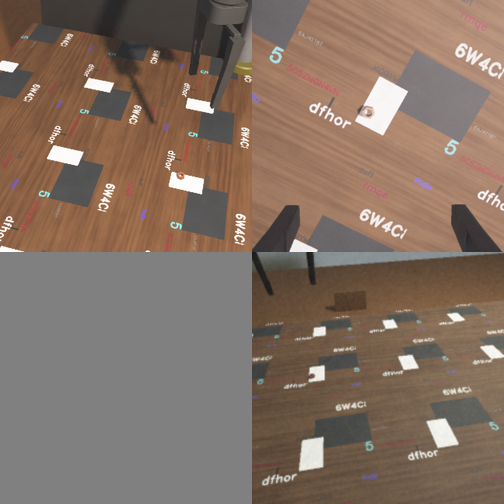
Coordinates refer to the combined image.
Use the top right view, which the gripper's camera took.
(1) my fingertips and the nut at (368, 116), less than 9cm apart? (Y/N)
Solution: N
